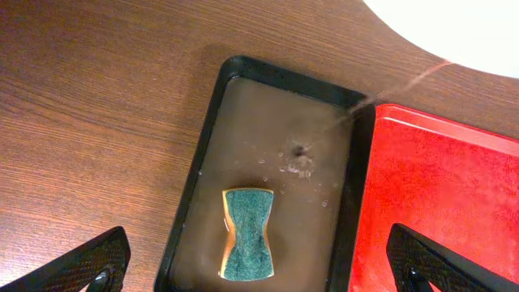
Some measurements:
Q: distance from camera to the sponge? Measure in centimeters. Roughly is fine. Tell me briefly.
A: The distance from the camera to the sponge is 27cm.
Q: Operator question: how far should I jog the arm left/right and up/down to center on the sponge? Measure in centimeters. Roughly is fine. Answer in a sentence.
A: The end effector points straight at the sponge after shifting 1cm to the left and 15cm down.
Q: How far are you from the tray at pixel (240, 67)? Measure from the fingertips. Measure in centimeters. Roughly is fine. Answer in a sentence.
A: The gap between the jaw tips and the tray at pixel (240, 67) is about 26cm.
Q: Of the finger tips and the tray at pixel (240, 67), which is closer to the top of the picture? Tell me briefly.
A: The tray at pixel (240, 67) is nearer the top of the picture than the finger tips.
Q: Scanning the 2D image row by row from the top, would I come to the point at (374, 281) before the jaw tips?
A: No.
